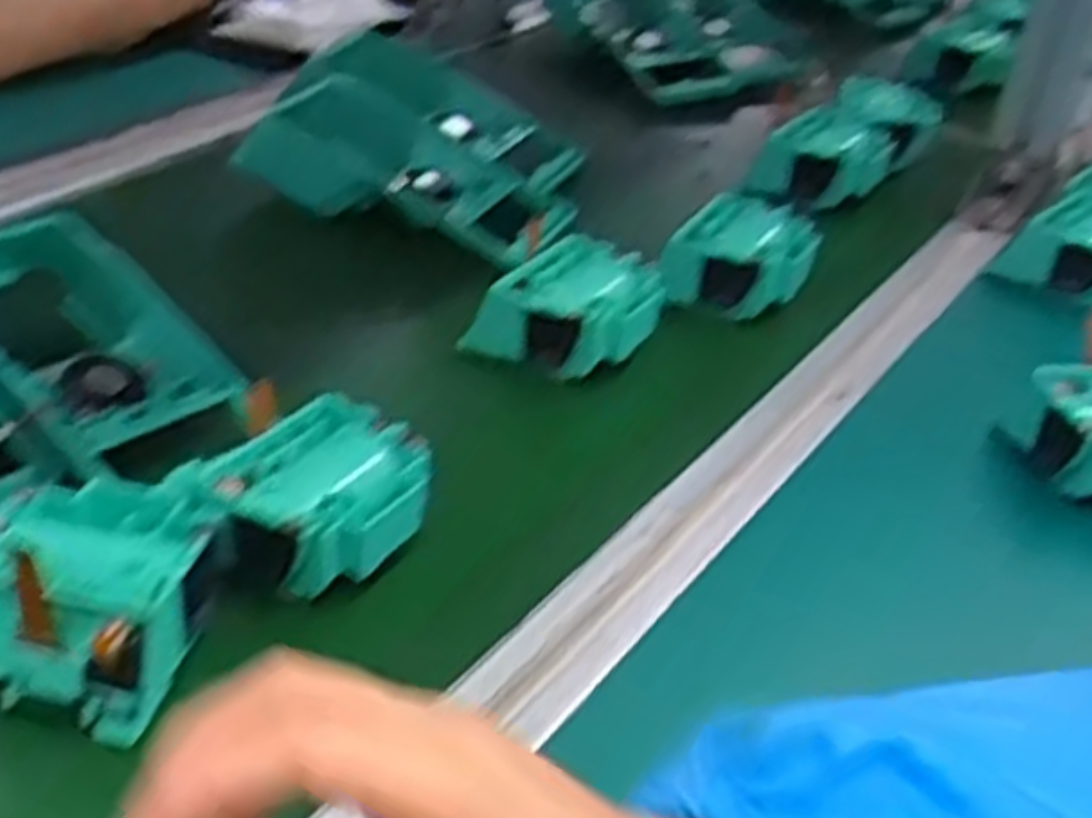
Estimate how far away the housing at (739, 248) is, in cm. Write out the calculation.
Endpoints: (671, 236), (807, 278)
Physical size ≈ 7.6 cm
Size in pixels = sqrt((807 - 671)^2 + (278 - 236)^2) = 142 px
Focal length ≈ 1290 px
Distance from the camera = focal length * physical size / size in pixels = 1290 * 7.6 / 142 = 69.0 cm
